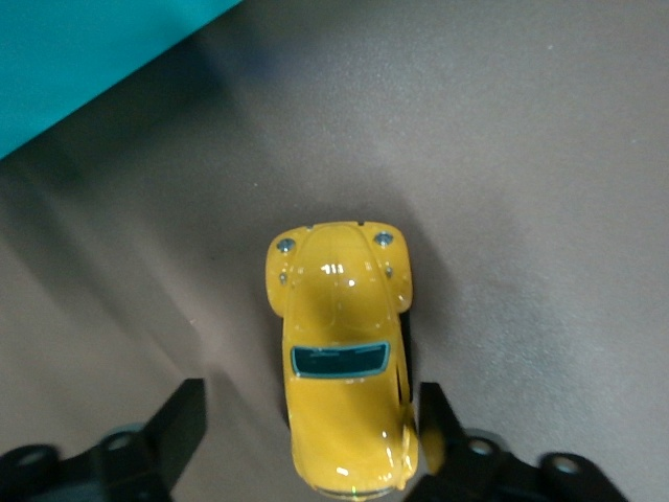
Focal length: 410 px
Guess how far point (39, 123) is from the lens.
about 136 mm
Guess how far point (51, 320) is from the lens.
about 161 mm
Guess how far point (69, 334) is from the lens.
about 161 mm
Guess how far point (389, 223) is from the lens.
about 142 mm
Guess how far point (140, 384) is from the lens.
about 165 mm
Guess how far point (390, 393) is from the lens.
about 128 mm
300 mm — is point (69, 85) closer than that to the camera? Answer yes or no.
yes
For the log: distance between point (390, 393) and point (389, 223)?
about 57 mm
